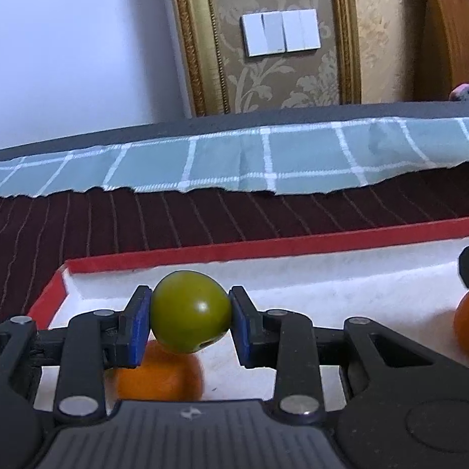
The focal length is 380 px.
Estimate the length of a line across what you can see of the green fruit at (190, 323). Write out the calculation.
Real size ≈ 3.1 cm
Edge pixels: (190, 271), (190, 352)
Size in pixels = 352 - 271 = 81 px
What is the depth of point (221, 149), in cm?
44.2
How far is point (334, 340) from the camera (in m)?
0.091
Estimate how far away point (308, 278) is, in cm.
22.9
